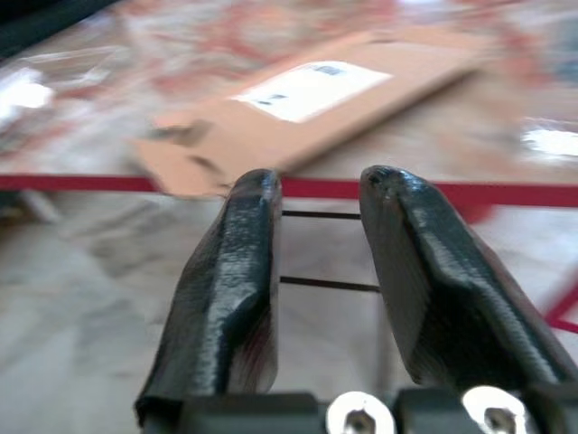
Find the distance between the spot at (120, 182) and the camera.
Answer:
about 29.0 cm
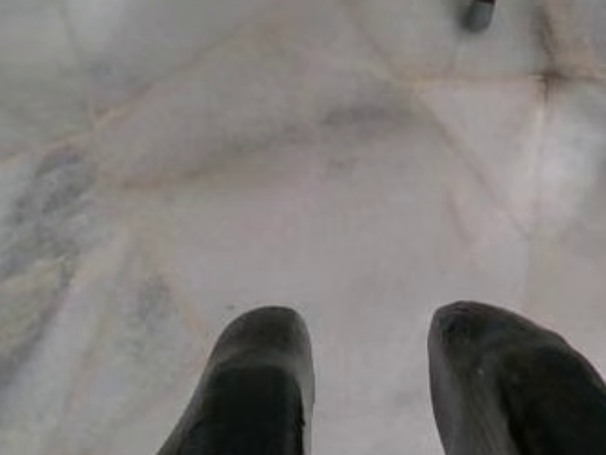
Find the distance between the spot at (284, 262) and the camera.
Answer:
about 71.1 cm
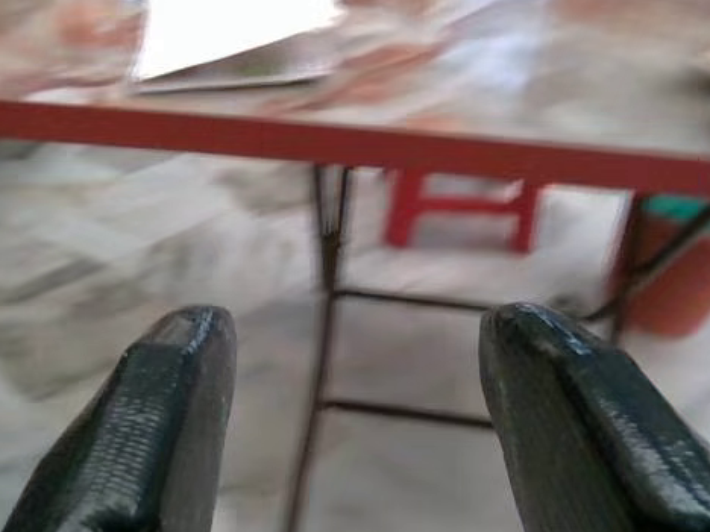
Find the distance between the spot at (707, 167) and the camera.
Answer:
about 25.6 cm
